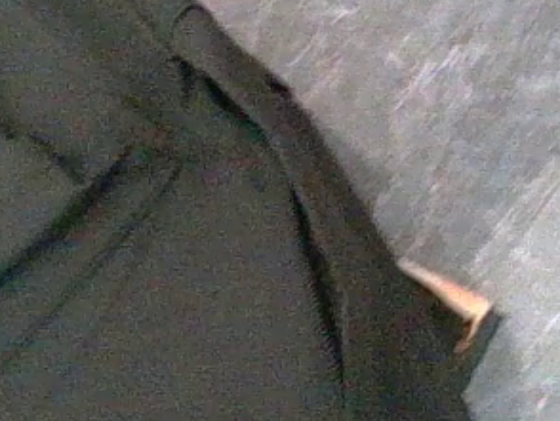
Question: What's the z-distance of pixel (404, 124) from the camera?
Answer: The camera is 35.7 cm from pixel (404, 124).

Question: camera to pixel (519, 332) distance pls
Answer: Pixel (519, 332) sits about 31.2 cm away.

Question: How far does the camera sit from pixel (507, 92)?
Answer: Roughly 34.0 cm from the viewpoint.

Question: what is distance of pixel (130, 42) to the camera
Answer: I'd say 32.3 cm.

Question: Tell me the distance from the viewpoint to pixel (486, 115).
Answer: Somewhere near 34.1 cm.

Question: how far is pixel (507, 92) from pixel (429, 44) in real life
Answer: 4.5 cm or so.

Question: Can you tell how far pixel (107, 193) is from the camera?
Answer: Close to 32.6 cm.

Question: What is the true 3D distance from pixel (486, 115) to pixel (404, 124)?
Answer: It comes to 3.7 cm.

